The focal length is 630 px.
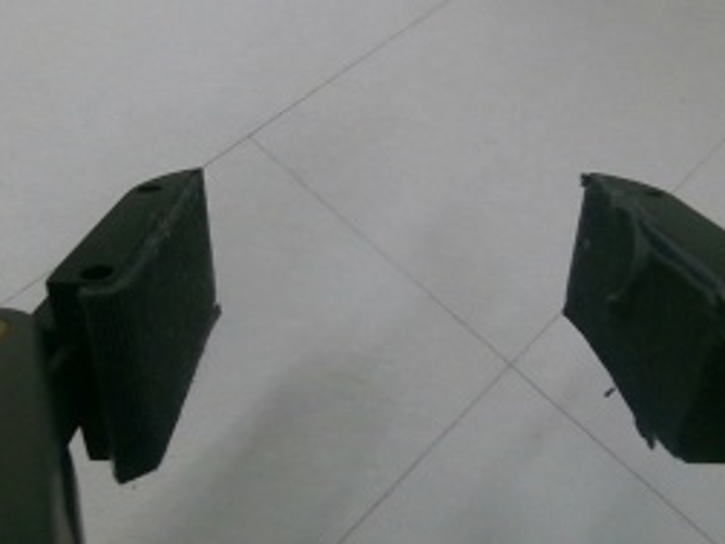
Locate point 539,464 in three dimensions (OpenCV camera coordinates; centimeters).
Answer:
(3.7, 4.0, 13.0)

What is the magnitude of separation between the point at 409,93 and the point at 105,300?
0.416ft

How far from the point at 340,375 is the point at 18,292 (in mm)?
80

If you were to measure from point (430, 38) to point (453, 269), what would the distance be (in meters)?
0.08

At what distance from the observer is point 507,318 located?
0.481 feet

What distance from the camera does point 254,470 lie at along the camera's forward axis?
0.13 m

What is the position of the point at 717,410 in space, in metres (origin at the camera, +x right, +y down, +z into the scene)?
(0.046, 0.018, 0.081)

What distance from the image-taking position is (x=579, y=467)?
130 millimetres

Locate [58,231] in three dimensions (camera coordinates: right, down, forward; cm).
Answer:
(-7.6, -1.0, 15.6)

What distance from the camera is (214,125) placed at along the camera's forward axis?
0.17m

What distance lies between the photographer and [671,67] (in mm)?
187

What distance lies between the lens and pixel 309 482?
0.418ft

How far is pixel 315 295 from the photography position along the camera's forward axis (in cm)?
14.9

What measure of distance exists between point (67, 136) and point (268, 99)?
0.06 meters

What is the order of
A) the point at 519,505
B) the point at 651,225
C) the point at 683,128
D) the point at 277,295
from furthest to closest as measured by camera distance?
1. the point at 683,128
2. the point at 277,295
3. the point at 519,505
4. the point at 651,225

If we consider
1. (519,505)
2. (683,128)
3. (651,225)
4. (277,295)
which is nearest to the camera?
(651,225)

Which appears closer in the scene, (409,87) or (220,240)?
(220,240)

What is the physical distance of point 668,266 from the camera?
0.09m

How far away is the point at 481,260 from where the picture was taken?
15.4 centimetres

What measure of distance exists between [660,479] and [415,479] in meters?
0.05

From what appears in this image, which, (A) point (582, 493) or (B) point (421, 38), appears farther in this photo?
(B) point (421, 38)

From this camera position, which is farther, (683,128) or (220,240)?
(683,128)

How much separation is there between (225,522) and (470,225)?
89 mm
